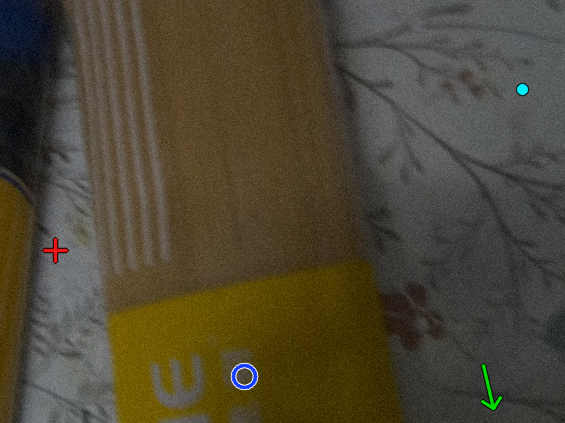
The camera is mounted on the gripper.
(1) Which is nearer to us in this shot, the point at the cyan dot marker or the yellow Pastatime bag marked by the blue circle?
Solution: yellow Pastatime bag marked by the blue circle
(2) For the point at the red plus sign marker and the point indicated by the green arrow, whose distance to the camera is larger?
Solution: point at the red plus sign marker
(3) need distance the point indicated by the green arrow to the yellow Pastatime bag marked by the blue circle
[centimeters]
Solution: 7.2
